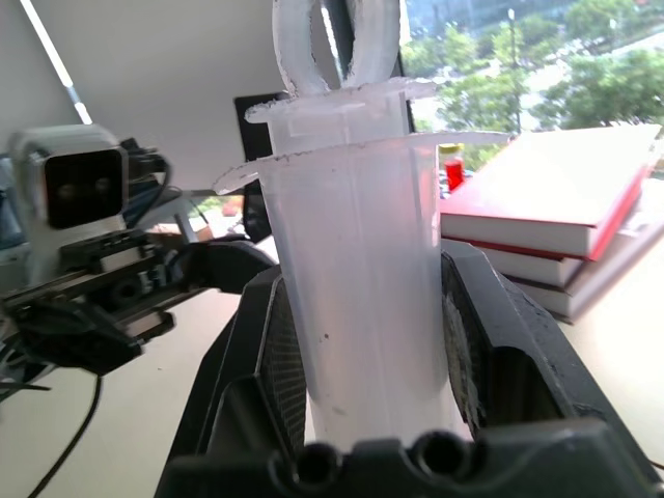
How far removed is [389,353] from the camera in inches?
3.23

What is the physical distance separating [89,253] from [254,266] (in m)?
0.074

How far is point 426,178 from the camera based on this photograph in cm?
7.4

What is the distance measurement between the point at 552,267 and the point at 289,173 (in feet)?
1.137

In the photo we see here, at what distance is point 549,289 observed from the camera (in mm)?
374

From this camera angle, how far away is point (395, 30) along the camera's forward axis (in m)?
0.072

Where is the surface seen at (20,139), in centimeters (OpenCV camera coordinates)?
(-13.9, -4.9, 18.4)

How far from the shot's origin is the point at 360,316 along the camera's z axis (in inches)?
3.13

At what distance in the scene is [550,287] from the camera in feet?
1.226

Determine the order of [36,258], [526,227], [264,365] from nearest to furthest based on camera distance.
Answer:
[264,365], [36,258], [526,227]

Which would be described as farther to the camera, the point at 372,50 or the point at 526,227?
the point at 526,227

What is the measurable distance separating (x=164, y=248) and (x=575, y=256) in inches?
12.45

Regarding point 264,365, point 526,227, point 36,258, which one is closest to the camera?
point 264,365

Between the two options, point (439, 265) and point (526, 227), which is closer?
point (439, 265)

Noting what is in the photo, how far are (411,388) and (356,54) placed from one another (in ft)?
0.217

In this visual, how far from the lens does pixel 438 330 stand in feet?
0.273

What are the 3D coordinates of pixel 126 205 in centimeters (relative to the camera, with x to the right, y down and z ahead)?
(-10.3, -2.2, 20.9)

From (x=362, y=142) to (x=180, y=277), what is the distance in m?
0.167

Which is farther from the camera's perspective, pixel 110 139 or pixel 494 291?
pixel 110 139

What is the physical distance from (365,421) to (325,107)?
0.064 m

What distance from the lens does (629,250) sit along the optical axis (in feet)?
1.486

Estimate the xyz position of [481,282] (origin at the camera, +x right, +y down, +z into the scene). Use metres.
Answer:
(0.027, 0.006, 0.072)

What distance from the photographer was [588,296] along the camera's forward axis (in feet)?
1.342
